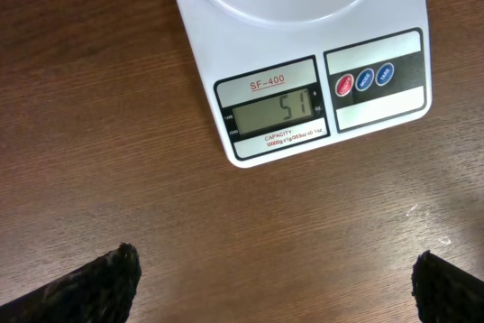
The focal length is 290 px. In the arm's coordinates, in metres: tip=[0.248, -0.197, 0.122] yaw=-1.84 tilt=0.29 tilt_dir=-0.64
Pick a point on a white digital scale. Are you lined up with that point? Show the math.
White digital scale: at (314, 66)
Spot straight below the gripper: (261, 176)
Error right in the picture ≈ 0.033 m
Error up in the picture ≈ 0.077 m
Picture right, in the arm's axes = (cos(yaw), sin(yaw)) = (cos(-1.84), sin(-1.84)) = (-0.266, -0.964)
Picture up, in the arm's axes = (-sin(yaw), cos(yaw)) = (0.964, -0.266)
Move = error right × picture right + error up × picture up = 0.033 × (-0.266, -0.964) + 0.077 × (0.964, -0.266) = (0.065, -0.052) m
Target = tip + move = (0.248, -0.197) + (0.065, -0.052) = (0.313, -0.249) m
Length of the move = √(0.065² + (-0.052)²) = 0.083 m
Lined up (within 0.02 m)? 0.083 ≥ 0.02, so no
